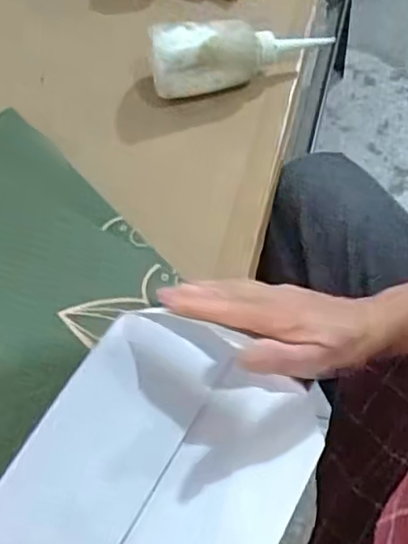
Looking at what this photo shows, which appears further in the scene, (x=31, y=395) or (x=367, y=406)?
(x=367, y=406)

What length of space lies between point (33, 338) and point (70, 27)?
1.238 ft

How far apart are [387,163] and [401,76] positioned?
11.62 inches

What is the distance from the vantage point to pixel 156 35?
0.54m

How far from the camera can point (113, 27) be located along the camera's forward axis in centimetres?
63.9

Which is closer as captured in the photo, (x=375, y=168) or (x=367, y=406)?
(x=367, y=406)

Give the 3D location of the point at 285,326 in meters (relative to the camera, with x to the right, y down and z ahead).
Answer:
(0.052, 0.034, 0.393)

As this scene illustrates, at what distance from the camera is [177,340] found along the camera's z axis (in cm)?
42.9

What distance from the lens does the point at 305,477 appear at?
40.7 centimetres

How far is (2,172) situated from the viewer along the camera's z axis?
46.4 centimetres

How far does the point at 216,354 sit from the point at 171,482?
87 mm

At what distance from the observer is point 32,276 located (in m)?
0.46

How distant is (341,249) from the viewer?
1.698ft

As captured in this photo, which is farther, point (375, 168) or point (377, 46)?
point (377, 46)

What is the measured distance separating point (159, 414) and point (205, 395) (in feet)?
0.11

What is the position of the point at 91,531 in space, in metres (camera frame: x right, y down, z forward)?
(-0.064, 0.151, 0.383)

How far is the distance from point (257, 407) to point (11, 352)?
0.17 meters

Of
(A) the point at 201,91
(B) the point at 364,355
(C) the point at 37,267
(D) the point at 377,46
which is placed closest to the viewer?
(B) the point at 364,355

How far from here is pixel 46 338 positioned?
44.2cm

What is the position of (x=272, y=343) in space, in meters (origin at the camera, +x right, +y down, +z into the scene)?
(0.044, 0.045, 0.393)

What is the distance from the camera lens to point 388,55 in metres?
1.59

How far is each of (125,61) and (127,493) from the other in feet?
1.43

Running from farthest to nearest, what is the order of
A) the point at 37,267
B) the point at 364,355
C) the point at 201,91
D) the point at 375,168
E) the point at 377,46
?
the point at 377,46
the point at 375,168
the point at 201,91
the point at 37,267
the point at 364,355
